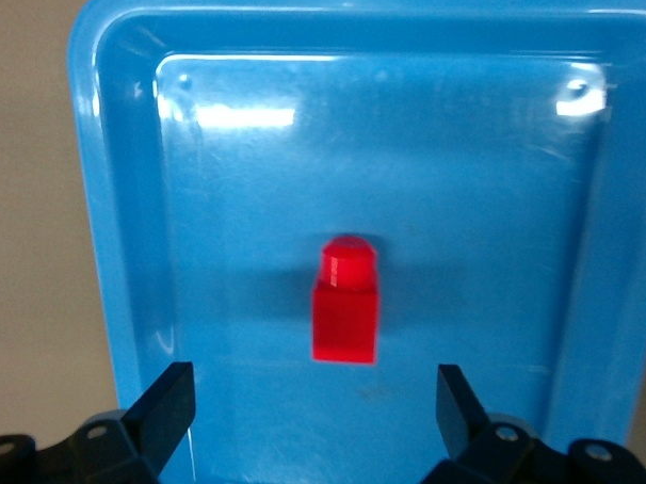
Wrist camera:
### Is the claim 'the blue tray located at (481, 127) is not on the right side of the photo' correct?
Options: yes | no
no

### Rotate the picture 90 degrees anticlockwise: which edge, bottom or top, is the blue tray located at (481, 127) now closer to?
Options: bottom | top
top

